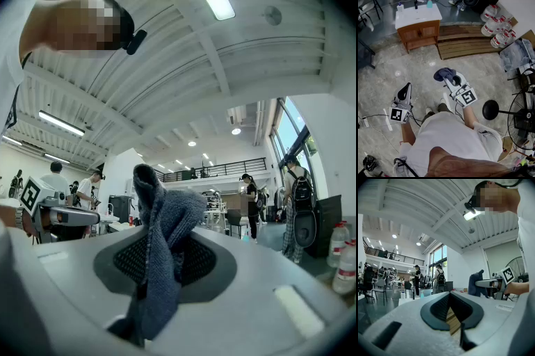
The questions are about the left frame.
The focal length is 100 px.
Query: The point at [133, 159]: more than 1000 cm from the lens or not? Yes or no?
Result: no
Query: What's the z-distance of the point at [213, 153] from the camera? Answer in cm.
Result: 754.9 cm
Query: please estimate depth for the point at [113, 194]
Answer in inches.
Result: 126.5 in
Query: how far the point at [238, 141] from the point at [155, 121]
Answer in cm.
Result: 669.0 cm
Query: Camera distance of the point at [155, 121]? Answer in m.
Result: 2.071 m
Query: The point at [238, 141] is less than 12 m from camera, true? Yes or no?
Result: yes
